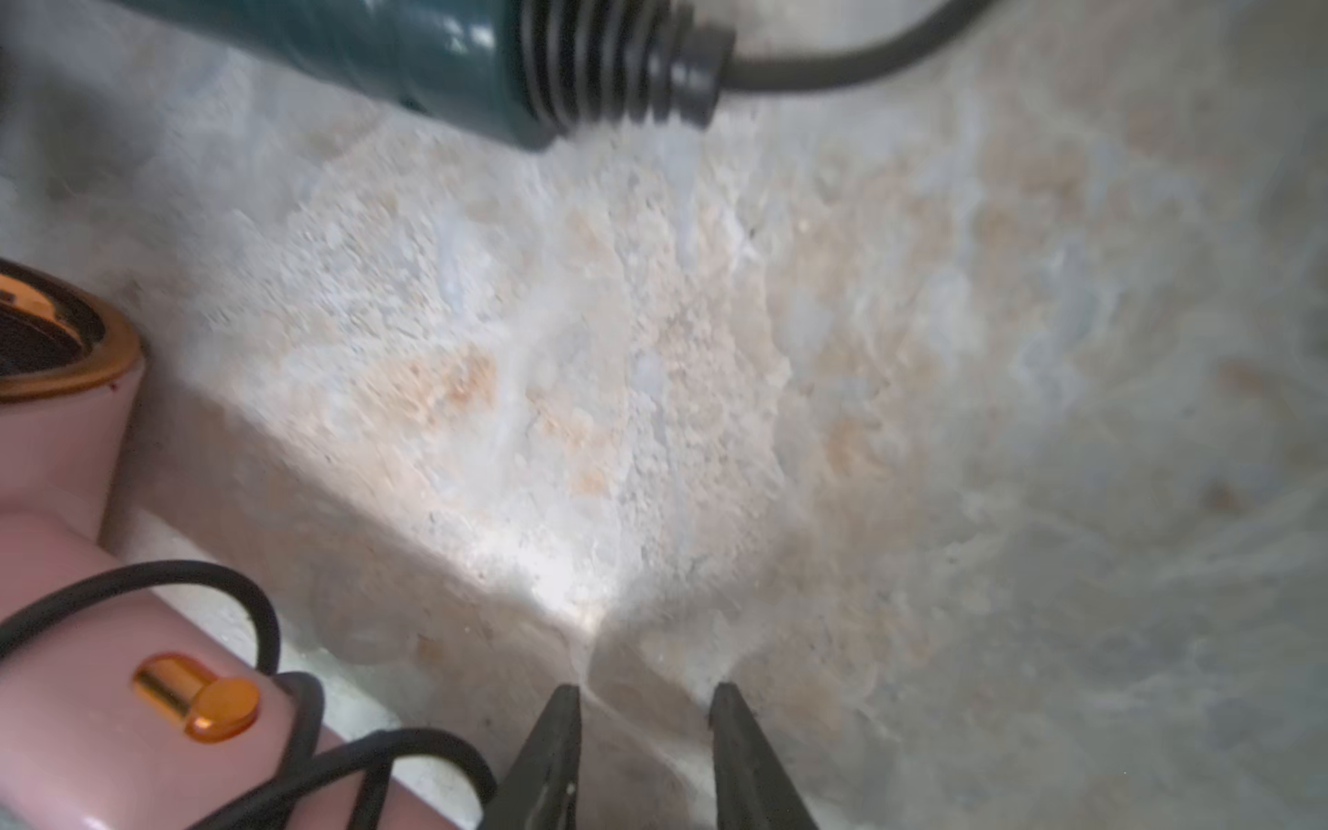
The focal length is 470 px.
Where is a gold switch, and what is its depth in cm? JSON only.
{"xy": [198, 697], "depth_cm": 9.1}
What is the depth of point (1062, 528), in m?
0.080
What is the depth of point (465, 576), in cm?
11.1
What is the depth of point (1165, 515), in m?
0.076
